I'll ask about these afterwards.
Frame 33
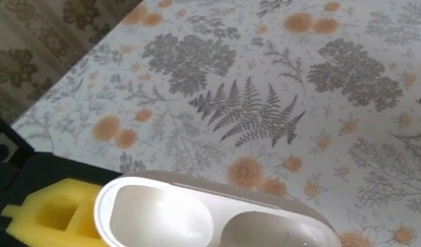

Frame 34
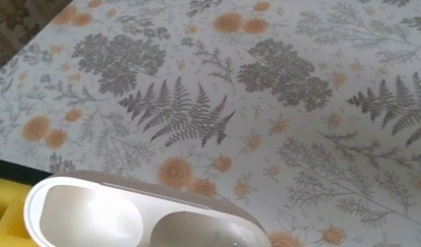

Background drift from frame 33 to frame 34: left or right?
left
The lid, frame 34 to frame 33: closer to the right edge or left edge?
right edge
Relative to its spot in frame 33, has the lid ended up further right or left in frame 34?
left
